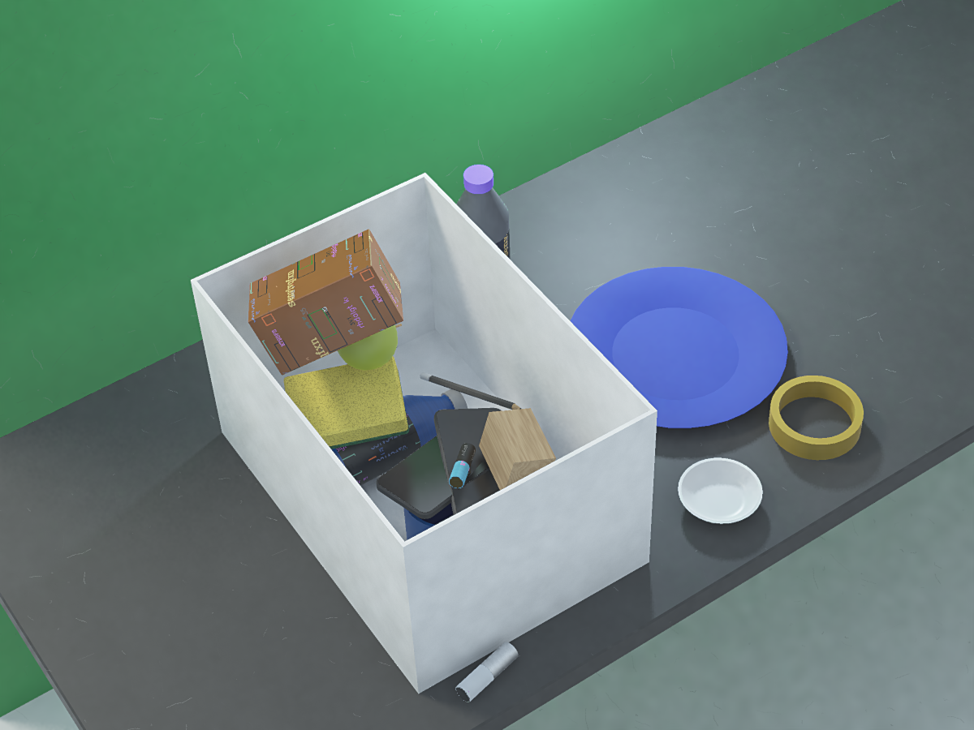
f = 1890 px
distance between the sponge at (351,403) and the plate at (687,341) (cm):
39
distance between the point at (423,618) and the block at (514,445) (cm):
19
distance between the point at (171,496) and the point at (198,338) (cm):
37
